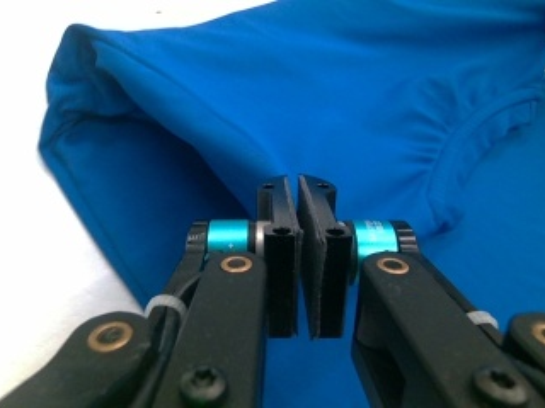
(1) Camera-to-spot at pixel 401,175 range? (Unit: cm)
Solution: 19
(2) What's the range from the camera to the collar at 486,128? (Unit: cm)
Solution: 23
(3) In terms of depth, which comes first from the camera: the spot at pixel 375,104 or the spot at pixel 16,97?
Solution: spot at pixel 16,97
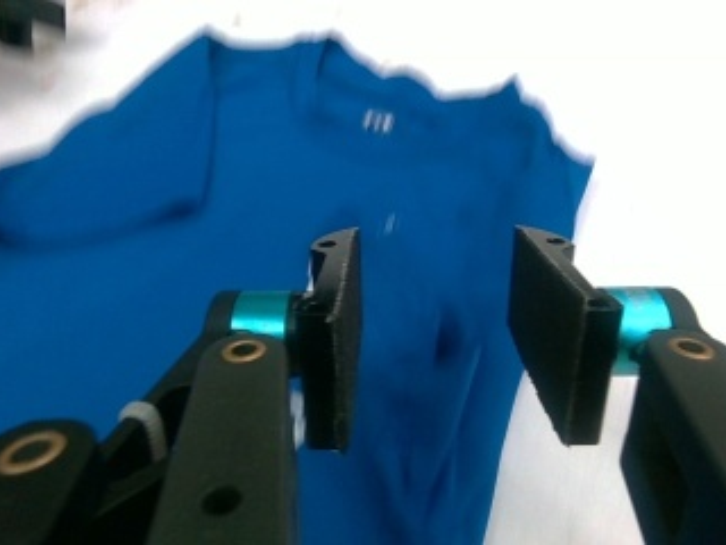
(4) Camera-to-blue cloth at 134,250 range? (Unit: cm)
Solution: 23
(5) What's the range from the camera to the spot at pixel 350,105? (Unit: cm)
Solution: 26
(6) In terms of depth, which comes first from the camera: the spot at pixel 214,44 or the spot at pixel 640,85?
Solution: spot at pixel 640,85
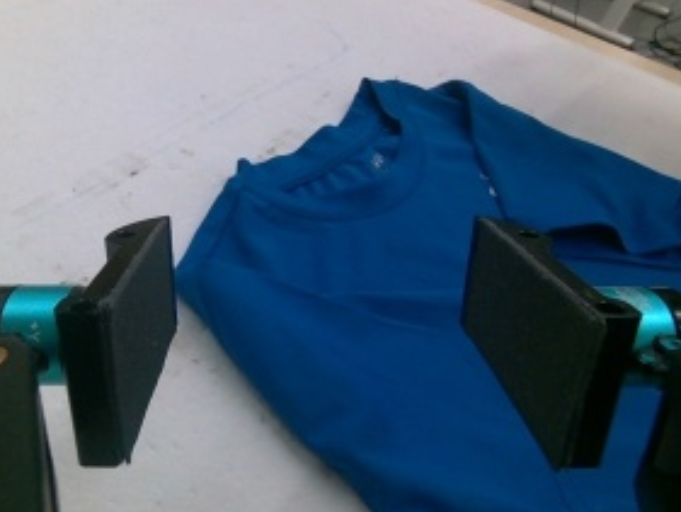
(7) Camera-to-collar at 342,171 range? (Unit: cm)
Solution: 28
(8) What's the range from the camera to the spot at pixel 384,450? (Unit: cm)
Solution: 17
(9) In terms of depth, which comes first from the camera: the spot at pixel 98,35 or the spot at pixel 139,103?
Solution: spot at pixel 139,103
